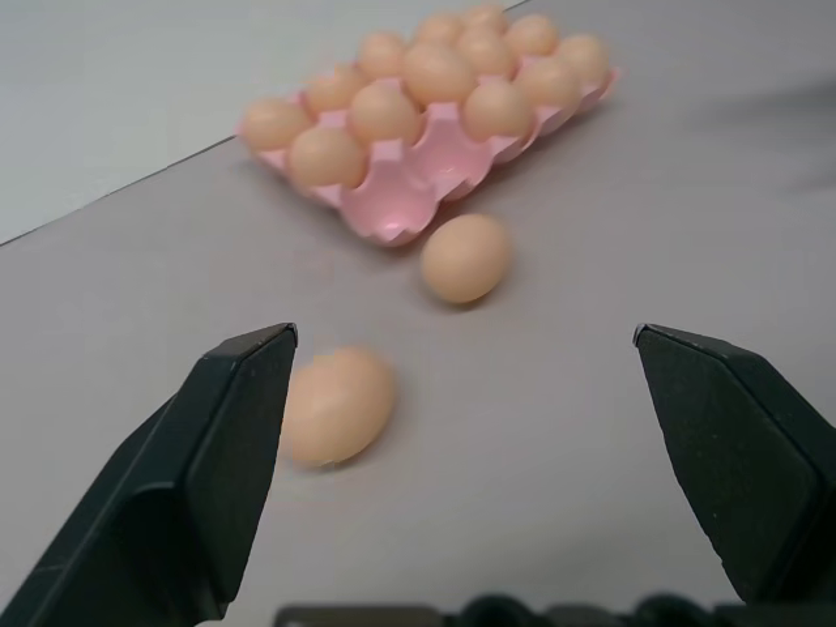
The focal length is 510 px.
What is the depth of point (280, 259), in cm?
26.6
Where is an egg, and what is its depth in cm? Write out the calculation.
Pixel: (341, 401)
Endpoints: (331, 462), (349, 347)
Span in the image = √((349 − 331)² + (462 − 347)²) = 116 px
True span ≈ 4.3 cm
Distance = focal length × true span / span in the image = 510 × 4.3 / 116 = 18.9 cm
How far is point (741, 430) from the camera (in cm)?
7.1
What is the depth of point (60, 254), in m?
0.270
